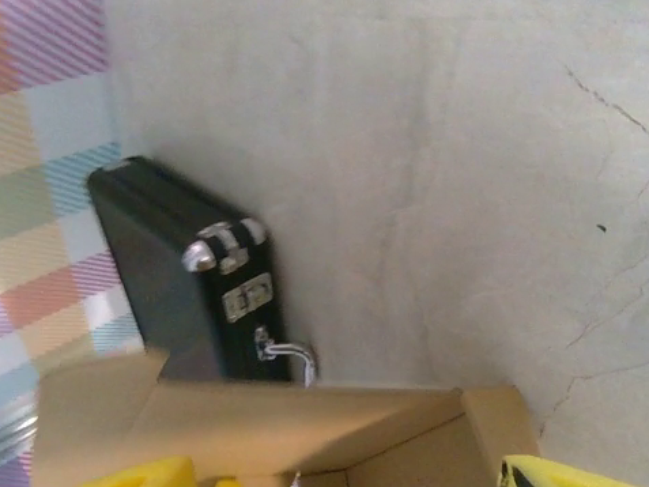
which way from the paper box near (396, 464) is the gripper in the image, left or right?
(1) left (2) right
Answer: (1) left
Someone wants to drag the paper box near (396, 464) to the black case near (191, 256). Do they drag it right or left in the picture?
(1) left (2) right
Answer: (1) left
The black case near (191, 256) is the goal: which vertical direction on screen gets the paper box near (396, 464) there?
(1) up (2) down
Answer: (1) up
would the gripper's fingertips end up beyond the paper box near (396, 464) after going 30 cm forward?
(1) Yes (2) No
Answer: (1) Yes
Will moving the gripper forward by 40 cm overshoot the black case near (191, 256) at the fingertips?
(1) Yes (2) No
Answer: (1) Yes
